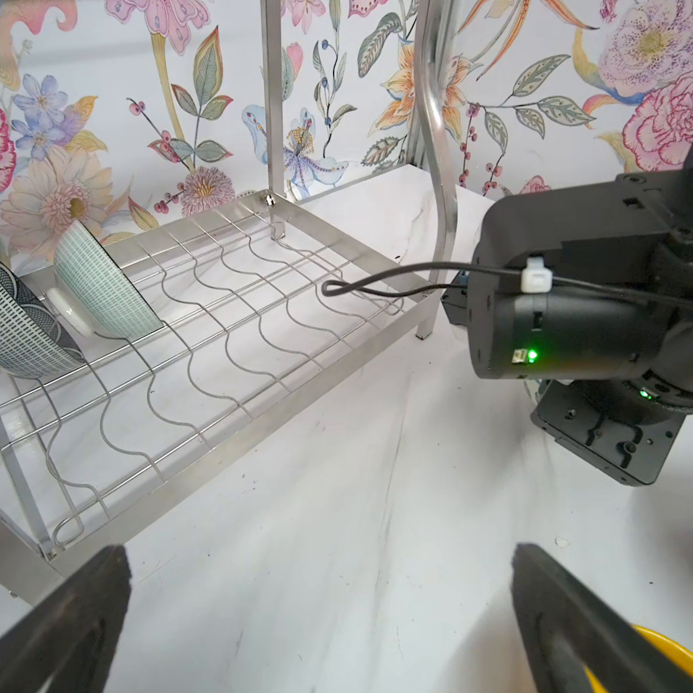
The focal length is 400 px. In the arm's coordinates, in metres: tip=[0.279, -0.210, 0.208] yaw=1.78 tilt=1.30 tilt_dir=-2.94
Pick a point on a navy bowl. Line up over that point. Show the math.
Navy bowl: pixel (6, 319)
Going straight down, the gripper lands: below the image
Error right in the image ≈ -0.221 m
Error up in the image ≈ 0.188 m
Image right, in the arm's axes = (cos(yaw), sin(yaw)) = (cos(1.78), sin(1.78)) = (-0.208, 0.978)
Image up, in the arm's axes = (-sin(yaw), cos(yaw)) = (-0.978, -0.208)
Move = error right · image right + error up · image up = -0.221 · (-0.208, 0.978) + 0.188 · (-0.978, -0.208) = (-0.138, -0.255) m
New position = tip + move = (0.279, -0.210) + (-0.138, -0.255) = (0.141, -0.465) m
Length of the move = √((-0.138)² + (-0.255)²) = 0.290 m
Already lined up (within 0.02 m)? 0.290 ≥ 0.02, so no
